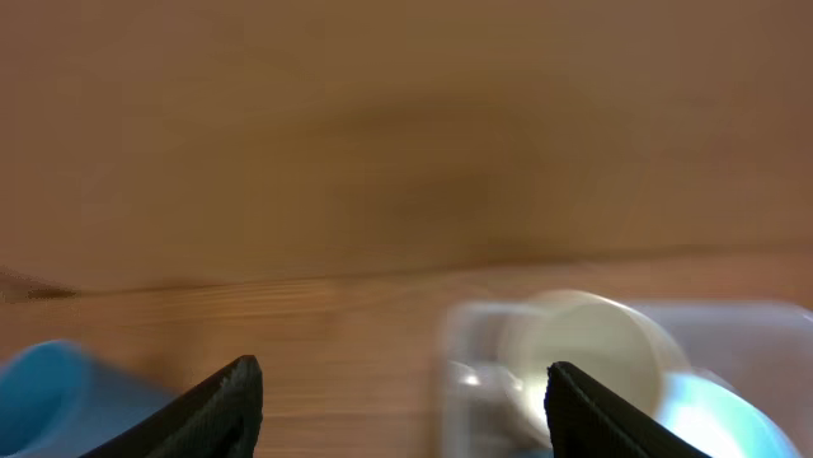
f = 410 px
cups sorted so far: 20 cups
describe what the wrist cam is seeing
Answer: A blurry close view of a brown wooden-looking surface, with a blue cup-like object at lower left, a clear or grey container holding cream and light blue cup-like items at lower right, and two dark gripper fingertips at the bottom edge.
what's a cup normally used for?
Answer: A cup is normally used for holding drinks.
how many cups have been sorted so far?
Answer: 20 cups
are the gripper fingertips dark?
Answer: Yes, they're black.
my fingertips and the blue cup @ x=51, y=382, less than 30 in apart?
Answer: Yes.
